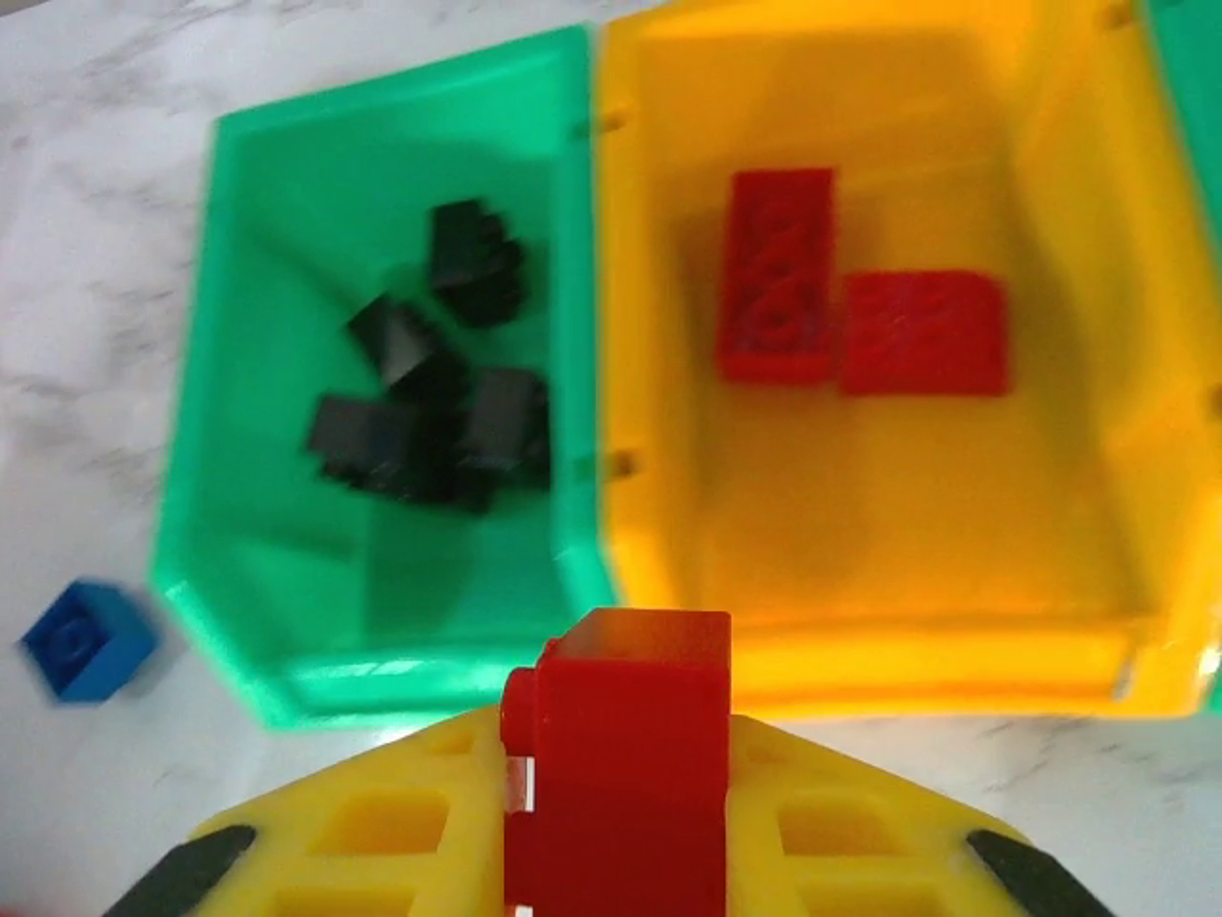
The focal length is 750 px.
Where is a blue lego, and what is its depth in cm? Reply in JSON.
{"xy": [90, 640], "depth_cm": 25.9}
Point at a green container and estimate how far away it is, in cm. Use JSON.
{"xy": [350, 610], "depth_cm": 24.9}
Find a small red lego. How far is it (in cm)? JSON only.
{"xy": [927, 333], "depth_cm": 20.8}
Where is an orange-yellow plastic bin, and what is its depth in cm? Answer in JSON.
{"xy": [1012, 553], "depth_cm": 20.4}
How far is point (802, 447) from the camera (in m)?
0.228
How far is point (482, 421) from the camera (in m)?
0.222
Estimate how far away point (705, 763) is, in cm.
6.1
